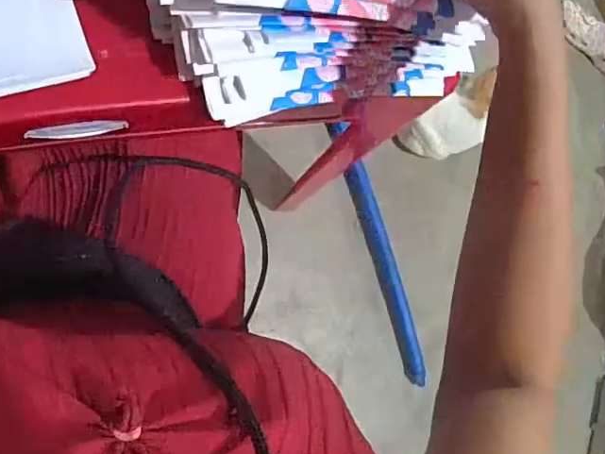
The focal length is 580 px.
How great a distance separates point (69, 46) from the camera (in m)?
0.359

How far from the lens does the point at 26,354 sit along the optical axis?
199 millimetres

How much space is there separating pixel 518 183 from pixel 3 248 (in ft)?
1.204

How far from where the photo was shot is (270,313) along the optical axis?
90.2 centimetres

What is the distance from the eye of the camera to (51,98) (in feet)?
1.186

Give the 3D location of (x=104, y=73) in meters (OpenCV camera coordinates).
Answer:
(-0.130, -0.106, 0.369)

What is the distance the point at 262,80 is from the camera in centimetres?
37.7

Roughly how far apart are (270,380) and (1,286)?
10.71 inches

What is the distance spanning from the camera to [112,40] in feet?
1.218

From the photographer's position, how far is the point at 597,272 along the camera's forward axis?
1252 millimetres

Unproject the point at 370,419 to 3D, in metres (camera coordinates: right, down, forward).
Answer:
(0.123, 0.315, 0.936)

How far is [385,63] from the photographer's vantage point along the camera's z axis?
16.34 inches

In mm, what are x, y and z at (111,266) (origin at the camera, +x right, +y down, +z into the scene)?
(-145, 29, 425)

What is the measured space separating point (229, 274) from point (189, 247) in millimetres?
47

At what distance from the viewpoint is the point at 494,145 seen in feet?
1.126
